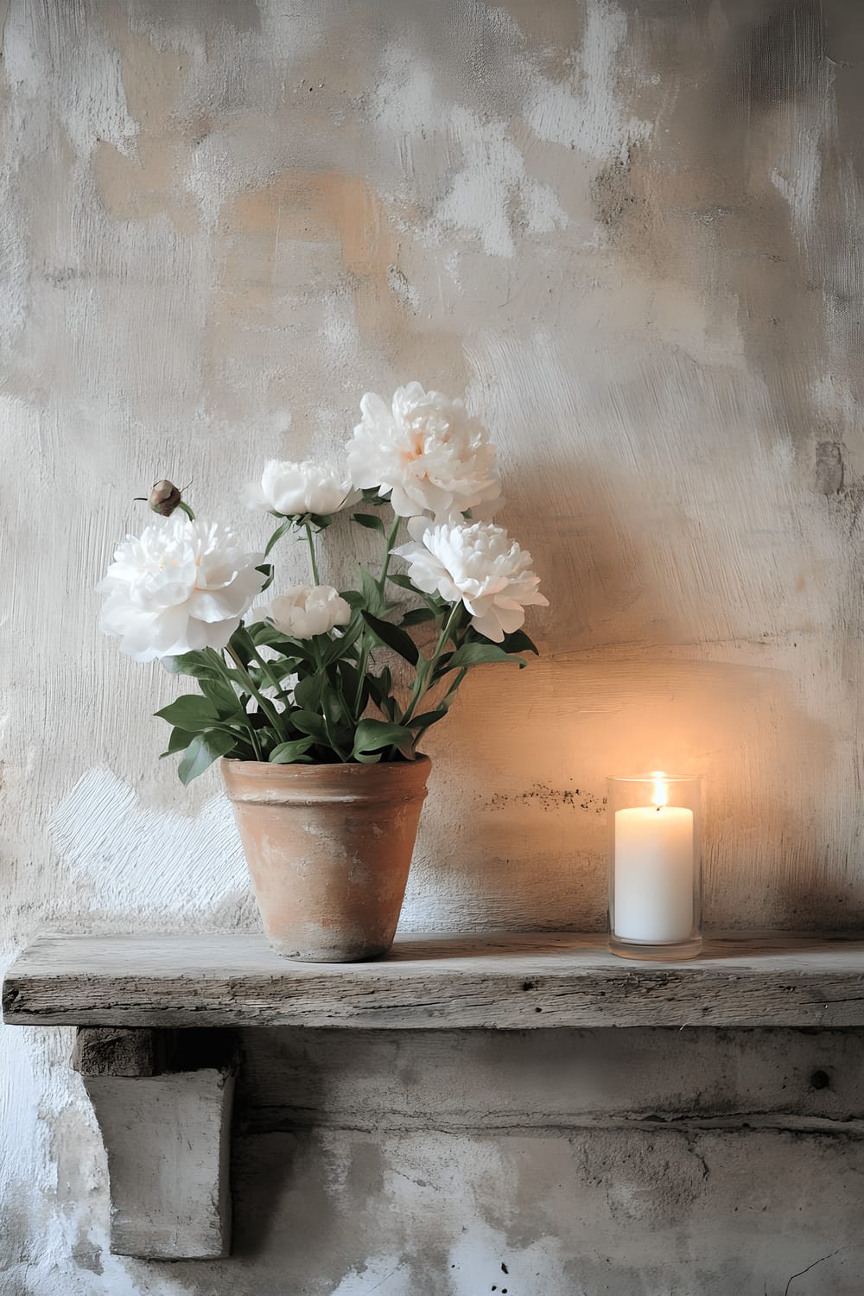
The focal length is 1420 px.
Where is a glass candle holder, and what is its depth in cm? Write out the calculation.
Pixel: (654, 867)
Edge pixels: (653, 774), (656, 958)
Size in the image = √((656 - 653)² + (958 - 774)²) = 184 px
True size ≈ 14.9 cm
Distance = focal length · true size / size in the image = 1420 · 14.9 / 184 = 115.0 cm
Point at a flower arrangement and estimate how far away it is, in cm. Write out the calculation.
Pixel: (315, 624)
Edge pixels: (160, 713), (498, 499)
Size in the image = √((498 - 160)² + (713 - 499)²) = 400 px
True size ≈ 31.6 cm
Distance = focal length · true size / size in the image = 1420 · 31.6 / 400 = 112.2 cm
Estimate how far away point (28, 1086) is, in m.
1.247
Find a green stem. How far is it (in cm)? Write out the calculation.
Pixel: (367, 634)
Edge pixels: (354, 709), (396, 517)
Size in the image = √((396 - 354)² + (709 - 517)²) = 197 px
True size ≈ 15.8 cm
Distance = focal length · true size / size in the image = 1420 · 15.8 / 197 = 113.9 cm
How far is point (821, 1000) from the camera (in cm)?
110.2
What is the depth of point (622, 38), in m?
1.270
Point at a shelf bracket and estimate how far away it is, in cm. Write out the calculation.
Pixel: (163, 1135)
Edge pixels: (148, 1029), (181, 1257)
Size in the image = √((181 - 148)² + (1257 - 1029)²) = 230 px
True size ≈ 19.3 cm
Distance = focal length · true size / size in the image = 1420 · 19.3 / 230 = 119.2 cm
